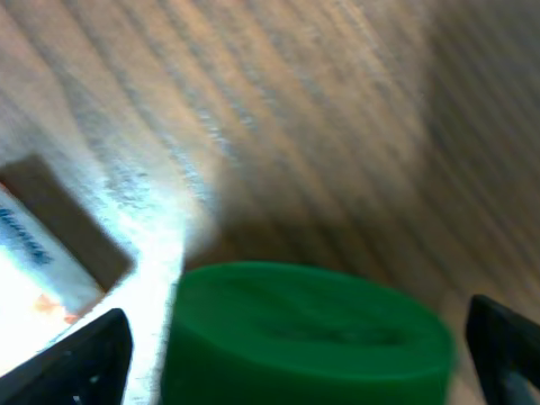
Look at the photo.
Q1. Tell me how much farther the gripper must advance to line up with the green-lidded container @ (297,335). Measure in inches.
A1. Around 0.4in to go.

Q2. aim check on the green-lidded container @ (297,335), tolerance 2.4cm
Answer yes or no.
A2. yes

